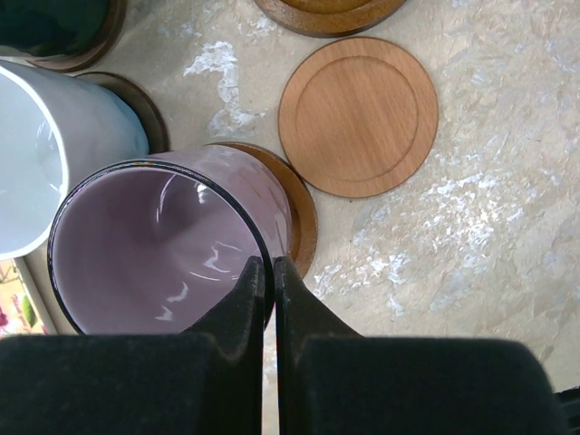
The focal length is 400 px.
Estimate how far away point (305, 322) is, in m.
0.085
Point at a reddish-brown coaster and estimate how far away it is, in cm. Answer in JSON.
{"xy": [359, 100], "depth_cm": 22.3}
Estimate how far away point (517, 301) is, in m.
0.242
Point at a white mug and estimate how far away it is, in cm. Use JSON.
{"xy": [2, 129], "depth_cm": 21.4}
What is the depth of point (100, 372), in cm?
3.2
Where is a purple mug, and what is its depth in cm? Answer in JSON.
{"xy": [164, 222], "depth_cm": 19.4}
